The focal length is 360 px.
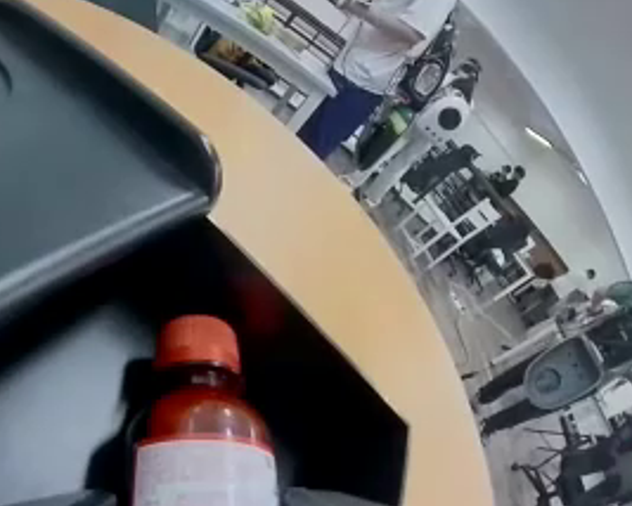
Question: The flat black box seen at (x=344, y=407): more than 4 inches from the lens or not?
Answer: yes

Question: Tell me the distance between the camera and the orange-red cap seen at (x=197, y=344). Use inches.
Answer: The range from the camera to the orange-red cap seen at (x=197, y=344) is 3.6 inches.

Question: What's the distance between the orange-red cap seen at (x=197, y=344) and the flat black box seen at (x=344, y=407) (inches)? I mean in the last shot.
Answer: Straight-line distance, the orange-red cap seen at (x=197, y=344) to the flat black box seen at (x=344, y=407): 3.0 inches.

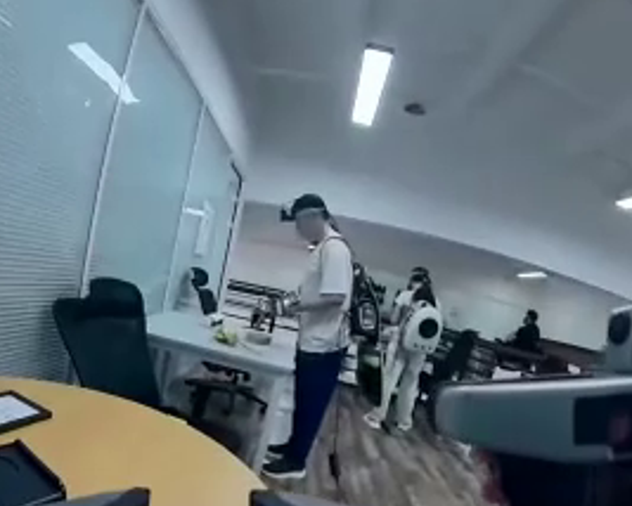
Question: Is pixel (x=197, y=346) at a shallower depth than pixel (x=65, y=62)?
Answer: no

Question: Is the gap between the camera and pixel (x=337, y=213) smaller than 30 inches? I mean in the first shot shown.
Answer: yes

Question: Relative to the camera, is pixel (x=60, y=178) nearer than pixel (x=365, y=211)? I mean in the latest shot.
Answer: yes

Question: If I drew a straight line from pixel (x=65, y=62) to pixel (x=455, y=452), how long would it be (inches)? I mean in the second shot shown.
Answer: Between pixel (x=65, y=62) and pixel (x=455, y=452), the distance is 151.0 inches.

